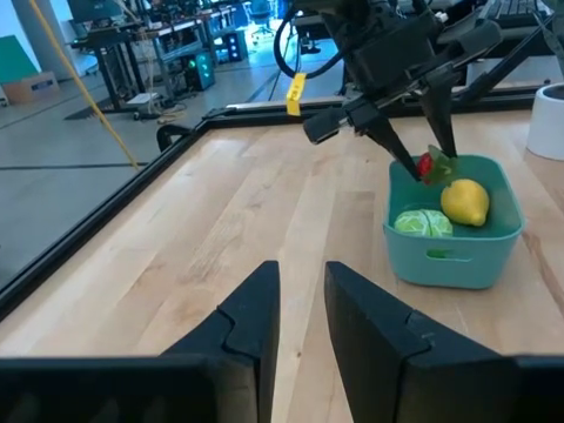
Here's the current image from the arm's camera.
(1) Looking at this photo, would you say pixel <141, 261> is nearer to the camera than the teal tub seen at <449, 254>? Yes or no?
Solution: no
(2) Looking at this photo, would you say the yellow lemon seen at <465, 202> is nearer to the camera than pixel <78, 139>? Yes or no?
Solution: yes
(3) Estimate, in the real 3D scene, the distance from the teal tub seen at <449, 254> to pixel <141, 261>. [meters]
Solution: approx 0.315 meters
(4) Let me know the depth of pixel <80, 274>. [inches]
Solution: Approximately 16.3 inches.
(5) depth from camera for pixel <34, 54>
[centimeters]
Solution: That's 544.1 centimeters.
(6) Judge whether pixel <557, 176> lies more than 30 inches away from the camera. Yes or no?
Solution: no
